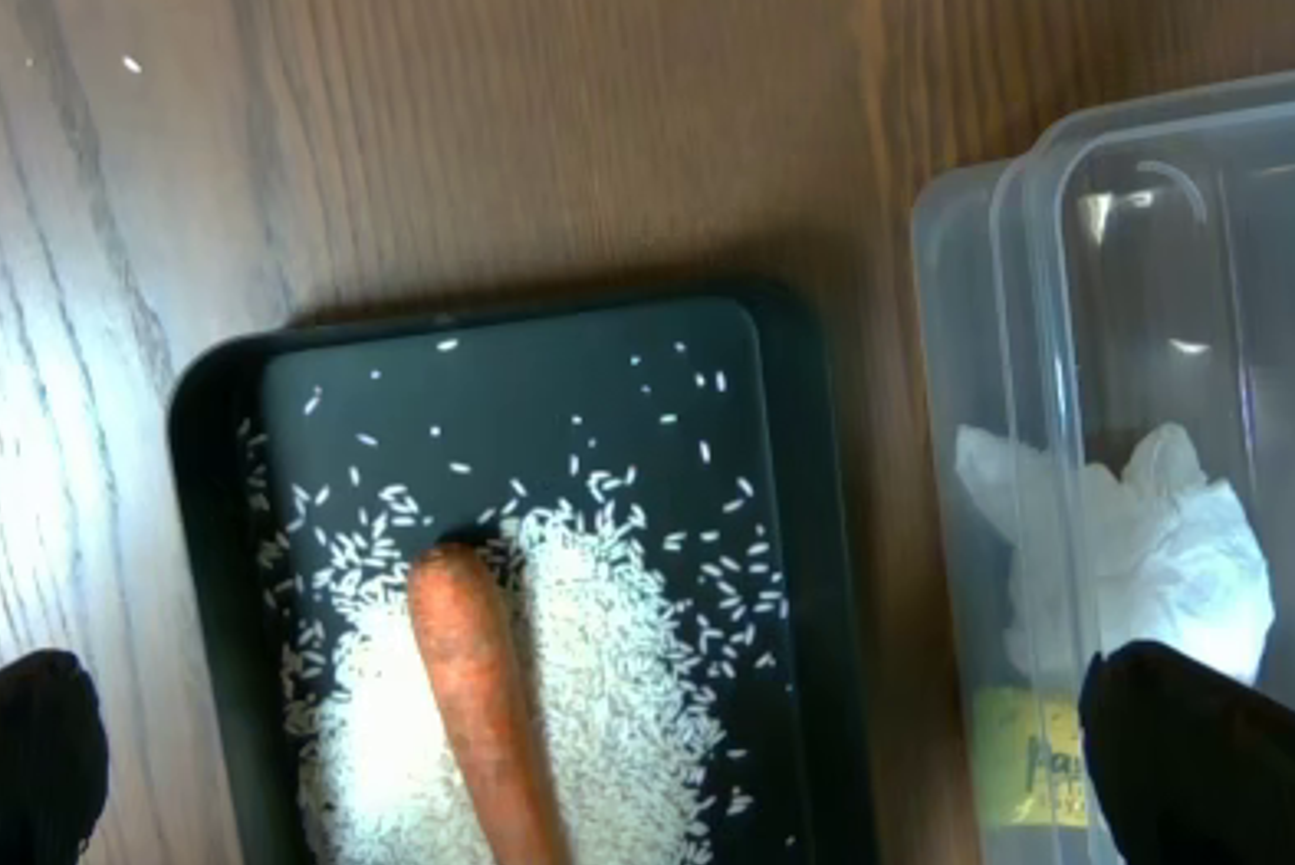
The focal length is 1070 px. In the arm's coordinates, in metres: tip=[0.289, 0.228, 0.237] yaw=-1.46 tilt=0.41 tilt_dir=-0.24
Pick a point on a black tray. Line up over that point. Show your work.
Black tray: at (530, 370)
Spot straight below the gripper: (470, 375)
Gap right in the picture: about 0.018 m
Gap up in the picture: about 0.001 m
Picture right, in the arm's axes = (cos(yaw), sin(yaw)) = (cos(-1.46), sin(-1.46)) = (0.111, -0.994)
Picture up, in the arm's axes = (-sin(yaw), cos(yaw)) = (0.994, 0.111)
Move = gap right * picture right + gap up * picture up = 0.018 * (0.111, -0.994) + 0.001 * (0.994, 0.111) = (0.003, -0.018) m
New position = tip + move = (0.289, 0.228) + (0.003, -0.018) = (0.292, 0.210) m
Distance to move = sqrt(0.003^2 + (-0.018)^2) = 0.018 m
Lined up to begin with (within 0.02 m)? 0.018 < 0.02, so yes
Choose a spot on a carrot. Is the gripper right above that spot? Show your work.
Carrot: at (458, 616)
Spot straight below the gripper: (470, 375)
Gap right in the picture: about -0.005 m
Gap up in the picture: about -0.070 m
Picture right, in the arm's axes = (cos(yaw), sin(yaw)) = (cos(-1.46), sin(-1.46)) = (0.111, -0.994)
Picture up, in the arm's axes = (-sin(yaw), cos(yaw)) = (0.994, 0.111)
Move = gap right * picture right + gap up * picture up = -0.005 * (0.111, -0.994) + (-0.070) * (0.994, 0.111) = (-0.070, -0.003) m
New position = tip + move = (0.289, 0.228) + (-0.070, -0.003) = (0.219, 0.225) m
Distance to move = sqrt((-0.070)^2 + (-0.003)^2) = 0.070 m
Lined up (within 0.02 m)? 0.070 >= 0.02, so no
